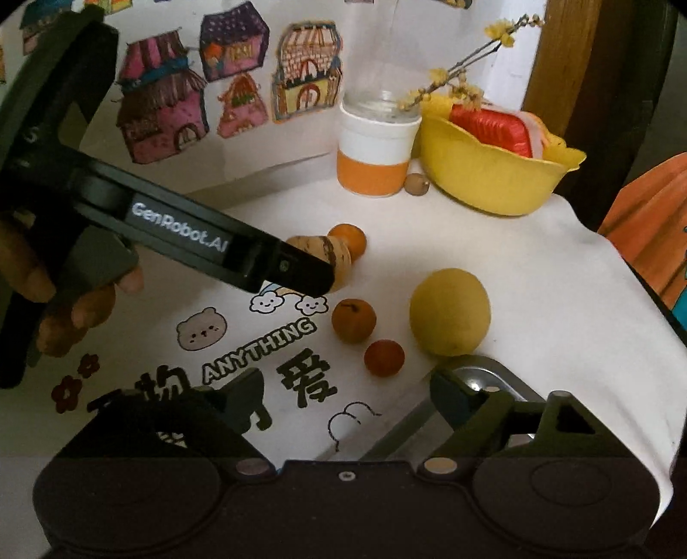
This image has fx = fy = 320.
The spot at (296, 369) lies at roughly 201 mm from the camera.
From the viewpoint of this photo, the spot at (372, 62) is 274 mm away.
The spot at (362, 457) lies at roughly 159 mm from the camera.
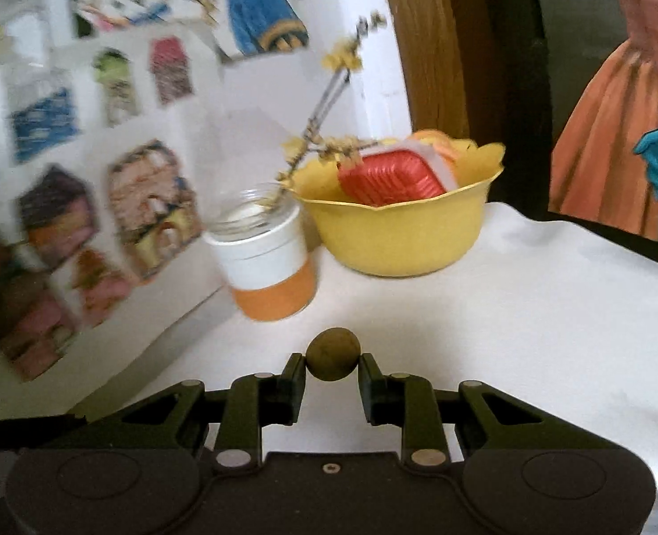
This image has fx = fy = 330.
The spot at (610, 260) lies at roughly 257 mm from the camera.
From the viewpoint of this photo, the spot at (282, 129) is 327 mm away.
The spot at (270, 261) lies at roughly 258 mm from the camera.
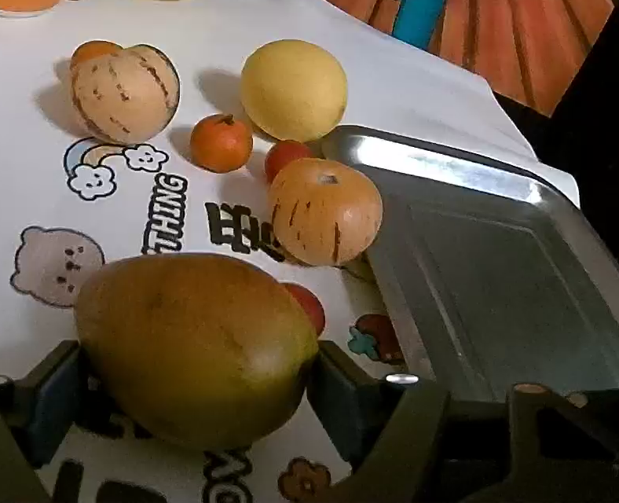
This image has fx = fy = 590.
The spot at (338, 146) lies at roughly 317 mm from the camera.
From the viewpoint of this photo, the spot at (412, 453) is 79 mm away.
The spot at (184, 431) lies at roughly 136 mm from the camera.
